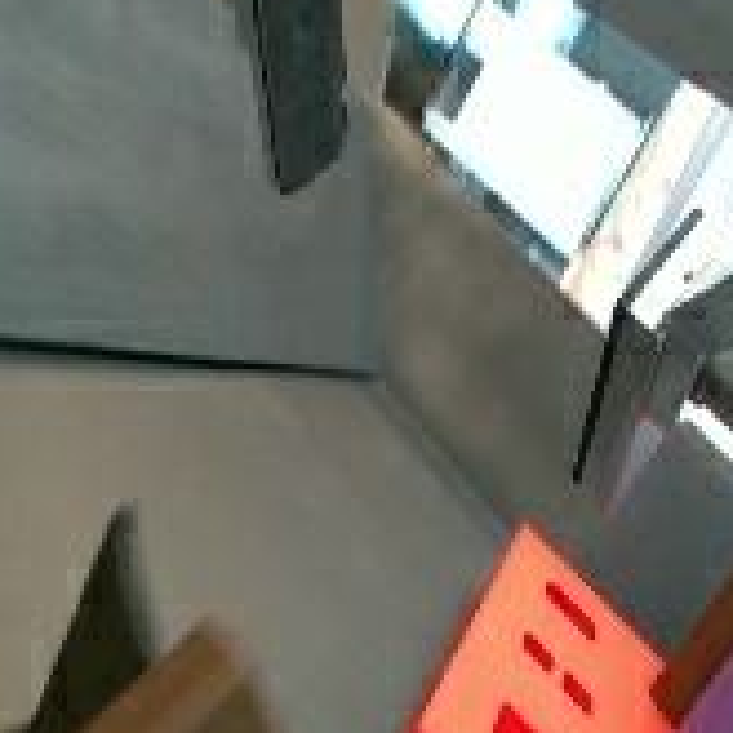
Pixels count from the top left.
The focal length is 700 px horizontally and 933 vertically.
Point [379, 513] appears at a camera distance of 47 centimetres.
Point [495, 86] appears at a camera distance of 258 centimetres.
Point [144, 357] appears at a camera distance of 43 centimetres.
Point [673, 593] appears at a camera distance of 52 centimetres.
